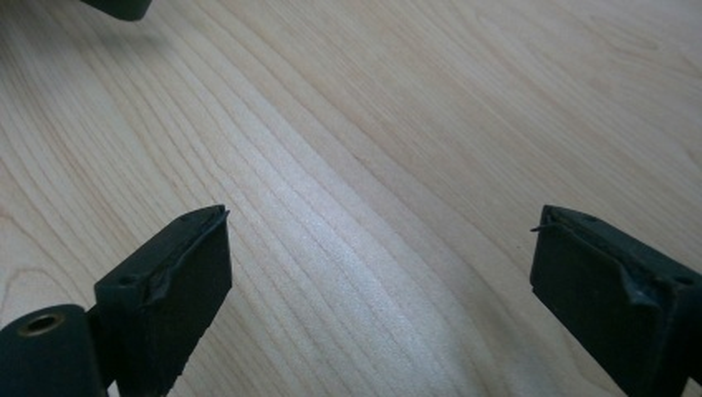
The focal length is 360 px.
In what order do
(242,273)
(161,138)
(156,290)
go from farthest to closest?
(161,138) > (242,273) > (156,290)

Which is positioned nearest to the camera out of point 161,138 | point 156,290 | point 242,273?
point 156,290

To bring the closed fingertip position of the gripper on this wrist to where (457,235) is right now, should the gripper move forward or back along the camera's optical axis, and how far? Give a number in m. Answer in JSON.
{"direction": "forward", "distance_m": 0.020}

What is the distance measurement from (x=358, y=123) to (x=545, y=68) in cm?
9.9

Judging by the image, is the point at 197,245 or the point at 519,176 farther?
the point at 519,176

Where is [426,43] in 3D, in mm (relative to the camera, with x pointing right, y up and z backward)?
(39, 79, -182)

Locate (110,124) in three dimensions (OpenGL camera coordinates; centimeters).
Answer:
(-10.4, 3.2, -15.5)

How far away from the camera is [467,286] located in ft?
0.41

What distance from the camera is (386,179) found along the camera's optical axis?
0.471 feet

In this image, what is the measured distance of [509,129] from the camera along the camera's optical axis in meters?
0.16

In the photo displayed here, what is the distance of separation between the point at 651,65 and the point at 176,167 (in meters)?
0.23

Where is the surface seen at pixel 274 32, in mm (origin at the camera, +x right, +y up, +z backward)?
(-39, 86, -185)

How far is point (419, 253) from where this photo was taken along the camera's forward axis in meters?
0.13

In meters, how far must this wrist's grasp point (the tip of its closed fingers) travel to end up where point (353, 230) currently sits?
0.02

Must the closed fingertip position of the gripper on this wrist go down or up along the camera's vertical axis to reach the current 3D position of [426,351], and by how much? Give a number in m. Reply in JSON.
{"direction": "down", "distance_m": 0.042}

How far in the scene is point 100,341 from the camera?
0.06 metres

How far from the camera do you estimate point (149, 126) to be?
155mm

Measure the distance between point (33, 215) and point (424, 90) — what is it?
167mm

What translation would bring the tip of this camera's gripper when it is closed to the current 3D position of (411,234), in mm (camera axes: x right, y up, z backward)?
(14, -7, -20)

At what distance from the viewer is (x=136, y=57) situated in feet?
0.57

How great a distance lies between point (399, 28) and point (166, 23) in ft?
0.40

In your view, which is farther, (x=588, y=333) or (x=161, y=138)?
(x=161, y=138)

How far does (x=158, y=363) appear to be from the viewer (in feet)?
0.20

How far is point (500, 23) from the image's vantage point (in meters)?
0.19

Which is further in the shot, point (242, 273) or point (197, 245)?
point (242, 273)
